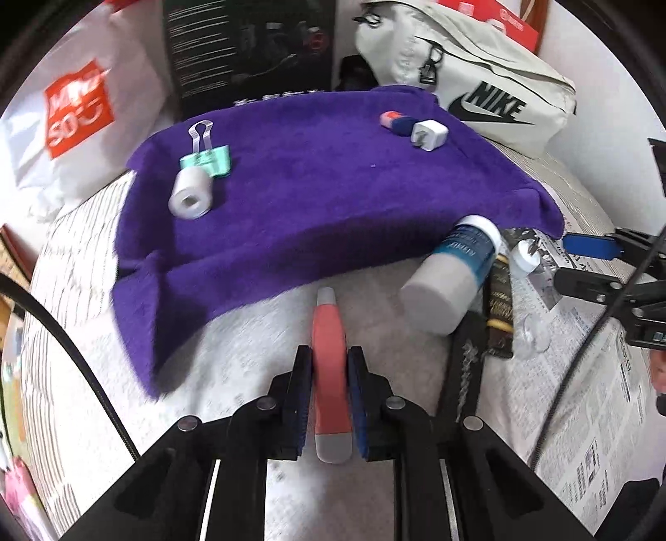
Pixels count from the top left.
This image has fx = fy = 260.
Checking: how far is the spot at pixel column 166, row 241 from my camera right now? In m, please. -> ~0.147 m.
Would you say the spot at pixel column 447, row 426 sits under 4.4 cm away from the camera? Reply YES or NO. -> NO.
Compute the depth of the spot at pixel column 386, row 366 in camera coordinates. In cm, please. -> ~12.3 cm.
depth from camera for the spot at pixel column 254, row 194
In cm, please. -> ~18.1 cm.
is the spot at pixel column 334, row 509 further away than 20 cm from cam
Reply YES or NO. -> NO.
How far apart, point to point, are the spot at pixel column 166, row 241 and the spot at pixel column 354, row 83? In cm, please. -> ~36.6 cm.
